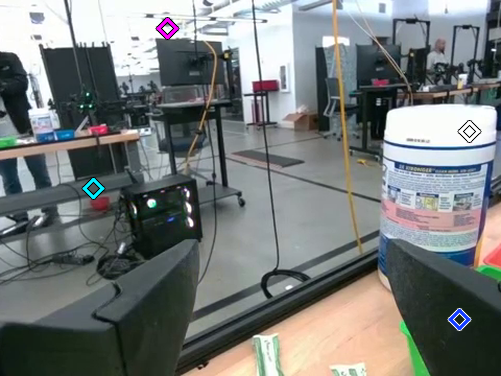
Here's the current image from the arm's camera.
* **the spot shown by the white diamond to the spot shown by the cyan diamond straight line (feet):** 5.8
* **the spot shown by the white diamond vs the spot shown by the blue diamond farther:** spot shown by the white diamond
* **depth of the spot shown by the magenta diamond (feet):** 14.2
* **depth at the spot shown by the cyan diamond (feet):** 5.8
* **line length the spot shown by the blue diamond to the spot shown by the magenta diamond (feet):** 16.0
